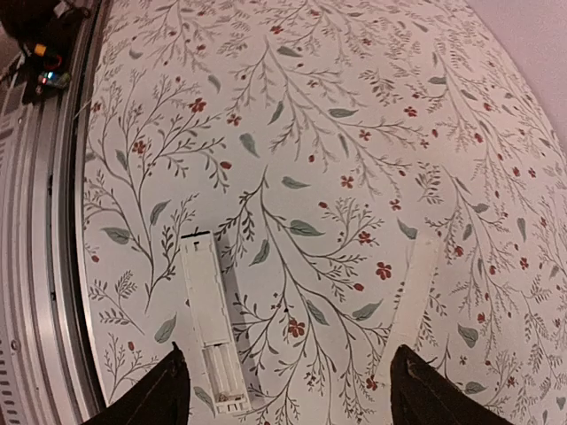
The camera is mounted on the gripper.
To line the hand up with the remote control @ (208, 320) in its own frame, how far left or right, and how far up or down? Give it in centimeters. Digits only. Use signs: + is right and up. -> -6.0, -8.2
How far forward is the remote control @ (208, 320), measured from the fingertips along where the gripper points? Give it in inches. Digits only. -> 3.9
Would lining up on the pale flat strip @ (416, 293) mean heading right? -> Yes.
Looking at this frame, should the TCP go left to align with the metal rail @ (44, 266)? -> Yes.
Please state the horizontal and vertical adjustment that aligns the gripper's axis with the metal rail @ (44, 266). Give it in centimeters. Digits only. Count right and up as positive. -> -24.1, -6.3
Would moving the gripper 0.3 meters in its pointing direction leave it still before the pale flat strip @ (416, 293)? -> No.
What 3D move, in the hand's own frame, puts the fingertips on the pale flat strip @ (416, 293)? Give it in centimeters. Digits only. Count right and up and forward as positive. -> 12.4, -9.5, 13.9
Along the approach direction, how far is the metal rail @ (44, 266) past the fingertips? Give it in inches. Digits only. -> 4.9
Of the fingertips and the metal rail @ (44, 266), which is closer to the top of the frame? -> The metal rail @ (44, 266).
